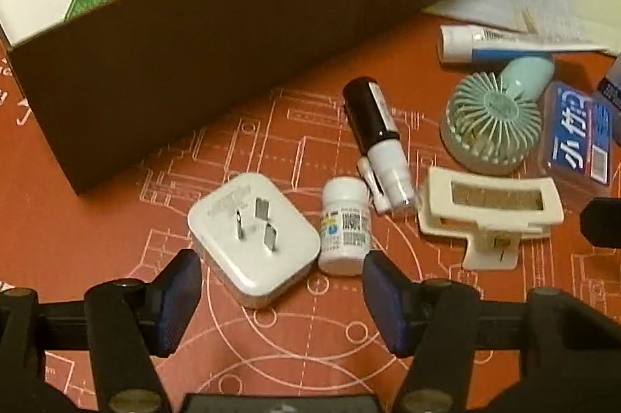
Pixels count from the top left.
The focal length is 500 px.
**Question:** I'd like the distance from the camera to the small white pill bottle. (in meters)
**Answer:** 0.259 metres

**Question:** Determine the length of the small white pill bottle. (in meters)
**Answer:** 0.053 metres

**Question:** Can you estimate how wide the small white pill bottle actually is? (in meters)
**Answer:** 0.026 metres

